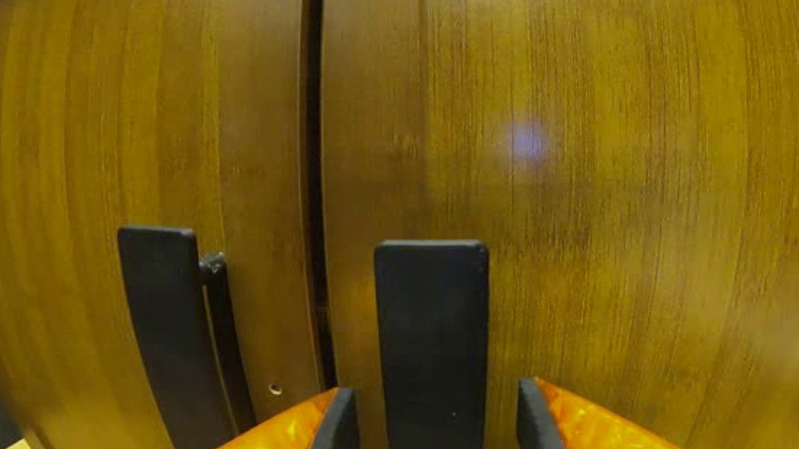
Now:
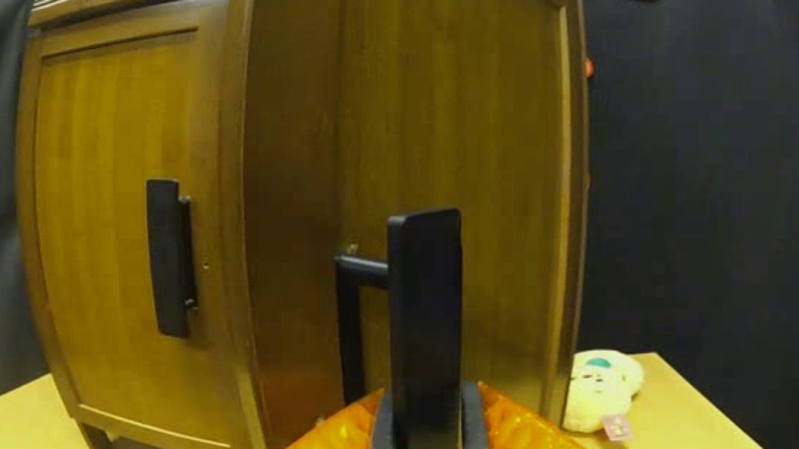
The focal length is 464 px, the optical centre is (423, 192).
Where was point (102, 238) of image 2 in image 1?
[65, 313]
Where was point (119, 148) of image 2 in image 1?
[74, 145]
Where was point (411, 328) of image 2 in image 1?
moved
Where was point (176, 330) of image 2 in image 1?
out of view
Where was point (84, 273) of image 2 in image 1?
[51, 362]
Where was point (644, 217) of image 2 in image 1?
hidden
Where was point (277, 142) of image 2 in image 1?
moved
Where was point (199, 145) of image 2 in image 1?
[235, 137]
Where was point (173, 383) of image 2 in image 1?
out of view
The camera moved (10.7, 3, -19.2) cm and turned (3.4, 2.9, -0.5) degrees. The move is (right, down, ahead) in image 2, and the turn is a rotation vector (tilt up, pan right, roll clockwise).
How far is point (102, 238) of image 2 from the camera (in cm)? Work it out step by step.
Match in image 1: (65, 313)
Lens distortion: too large to triangulate
Depth by eye ≈ 35.3 cm
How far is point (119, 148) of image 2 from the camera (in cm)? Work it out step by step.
Match in image 1: (74, 145)
Lens distortion: too large to triangulate
Depth by eye ≈ 34.7 cm
